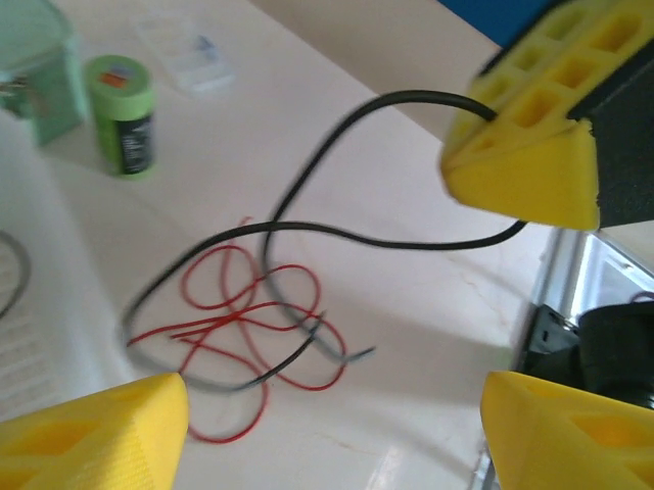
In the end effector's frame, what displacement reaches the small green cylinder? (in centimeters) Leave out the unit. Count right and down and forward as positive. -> -16.5, -4.4, 26.2
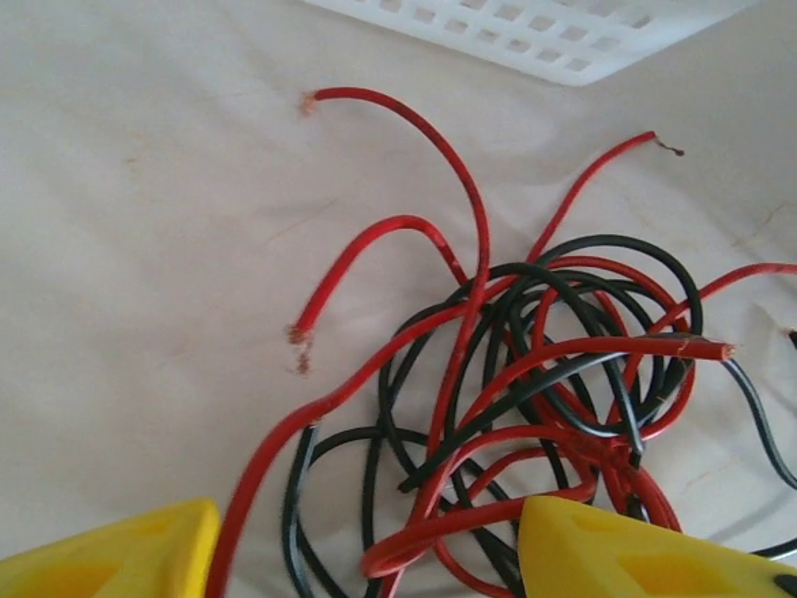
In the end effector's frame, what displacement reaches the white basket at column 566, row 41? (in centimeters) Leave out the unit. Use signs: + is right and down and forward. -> 5.9, -8.0, 11.3
